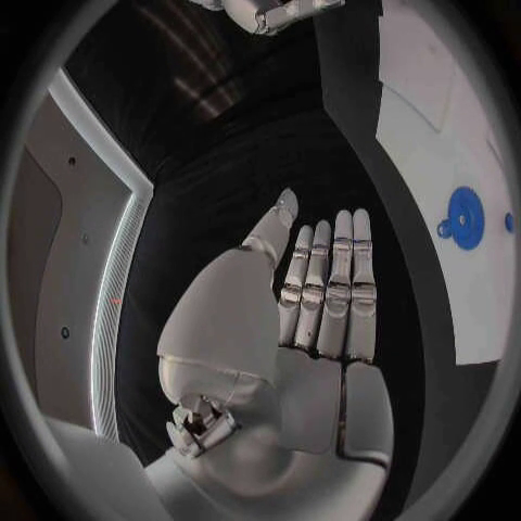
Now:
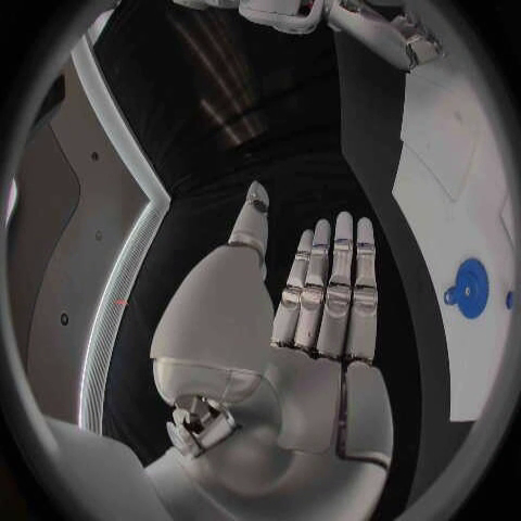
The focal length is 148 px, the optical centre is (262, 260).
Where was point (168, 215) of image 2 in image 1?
[153, 202]
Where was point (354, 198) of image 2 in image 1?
[340, 154]
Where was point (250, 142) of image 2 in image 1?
[228, 111]
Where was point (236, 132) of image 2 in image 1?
[212, 104]
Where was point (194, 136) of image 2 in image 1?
[170, 115]
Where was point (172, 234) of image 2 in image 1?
[159, 220]
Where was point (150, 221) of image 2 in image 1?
[135, 213]
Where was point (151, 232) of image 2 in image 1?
[138, 223]
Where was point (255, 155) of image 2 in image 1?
[235, 124]
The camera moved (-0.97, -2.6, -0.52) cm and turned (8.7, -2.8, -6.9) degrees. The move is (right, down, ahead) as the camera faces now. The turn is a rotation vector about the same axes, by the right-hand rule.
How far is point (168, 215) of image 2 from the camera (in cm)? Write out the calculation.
Same point in image 1: (153, 202)
Lens distortion: too large to triangulate
Estimated depth ~ 142.9 cm
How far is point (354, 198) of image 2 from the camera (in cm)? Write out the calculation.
Same point in image 1: (340, 154)
Lens distortion: too large to triangulate
Estimated depth ~ 78.3 cm
